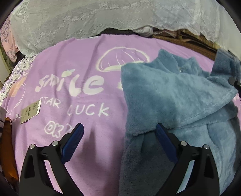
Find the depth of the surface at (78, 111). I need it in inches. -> 6.3 inches
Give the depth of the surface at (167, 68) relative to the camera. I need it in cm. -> 20.0 centimeters
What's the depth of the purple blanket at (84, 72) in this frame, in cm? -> 22.5 centimeters
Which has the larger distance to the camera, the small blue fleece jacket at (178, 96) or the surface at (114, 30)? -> the surface at (114, 30)
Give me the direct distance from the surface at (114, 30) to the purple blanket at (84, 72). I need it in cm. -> 37.8 centimeters
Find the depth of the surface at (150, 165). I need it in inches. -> 3.6 inches
